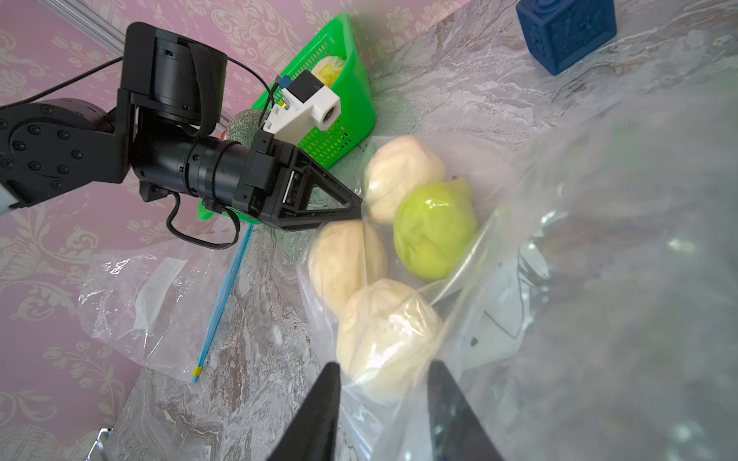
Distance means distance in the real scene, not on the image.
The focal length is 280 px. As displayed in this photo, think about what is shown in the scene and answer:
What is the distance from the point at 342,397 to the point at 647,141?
0.875ft

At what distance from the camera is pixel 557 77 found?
9.96 inches

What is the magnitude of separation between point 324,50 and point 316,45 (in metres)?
0.017

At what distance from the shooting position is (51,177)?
0.704 ft

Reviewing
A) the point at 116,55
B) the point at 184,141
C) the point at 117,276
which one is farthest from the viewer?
the point at 116,55

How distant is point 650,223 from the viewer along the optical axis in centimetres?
16.7

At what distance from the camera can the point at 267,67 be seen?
26.13 inches

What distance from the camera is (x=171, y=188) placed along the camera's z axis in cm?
26.4

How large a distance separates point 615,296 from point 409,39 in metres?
0.523

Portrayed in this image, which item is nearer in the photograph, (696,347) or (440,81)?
(696,347)

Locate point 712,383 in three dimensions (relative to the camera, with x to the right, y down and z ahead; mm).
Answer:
(161, 67, 129)

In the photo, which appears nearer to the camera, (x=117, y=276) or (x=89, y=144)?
(x=89, y=144)

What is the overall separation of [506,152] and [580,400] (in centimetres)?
18.5

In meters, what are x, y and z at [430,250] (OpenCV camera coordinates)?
(0.046, 0.014, 0.213)

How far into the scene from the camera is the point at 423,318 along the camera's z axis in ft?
0.605

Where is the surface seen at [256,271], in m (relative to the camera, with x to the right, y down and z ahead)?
(-0.187, 0.063, 0.487)

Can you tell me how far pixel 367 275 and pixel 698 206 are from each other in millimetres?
218

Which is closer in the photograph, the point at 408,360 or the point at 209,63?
the point at 408,360

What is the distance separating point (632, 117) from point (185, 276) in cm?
68.5

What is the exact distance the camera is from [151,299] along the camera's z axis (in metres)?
0.544

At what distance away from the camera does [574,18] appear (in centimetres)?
22.1

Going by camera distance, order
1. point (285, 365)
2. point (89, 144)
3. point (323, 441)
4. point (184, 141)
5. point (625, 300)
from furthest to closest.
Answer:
1. point (285, 365)
2. point (184, 141)
3. point (89, 144)
4. point (625, 300)
5. point (323, 441)

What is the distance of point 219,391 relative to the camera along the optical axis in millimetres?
403
